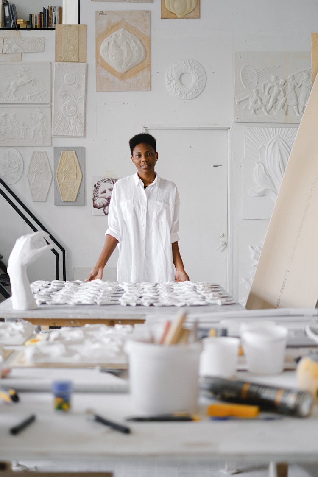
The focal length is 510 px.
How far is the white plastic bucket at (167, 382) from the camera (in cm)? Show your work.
Opposite edges: (128, 377), (199, 377)
Real size across the view ≈ 13.8 cm
Apparent size = 199 - 128 = 71 px
Depth = focal length × real size / apparent size = 510 × 13.8 / 71 = 99.1 cm
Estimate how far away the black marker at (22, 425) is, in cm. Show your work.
Opposite edges: (10, 434), (36, 417)
Real size across the view ≈ 5.7 cm
Apparent size = √((36 - 10)² + (434 - 417)²) = 31 px
Depth = focal length × real size / apparent size = 510 × 5.7 / 31 = 93.8 cm
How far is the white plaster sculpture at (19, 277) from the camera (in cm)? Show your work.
Opposite edges: (38, 231), (15, 310)
Real size across the view ≈ 33.8 cm
Apparent size = √((38 - 15)² + (310 - 231)²) = 82 px
Depth = focal length × real size / apparent size = 510 × 33.8 / 82 = 210.2 cm
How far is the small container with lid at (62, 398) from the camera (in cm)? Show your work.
Opposite edges: (62, 380), (60, 411)
Real size across the view ≈ 6.2 cm
Apparent size = √((62 - 60)² + (411 - 380)²) = 31 px
Depth = focal length × real size / apparent size = 510 × 6.2 / 31 = 102.0 cm
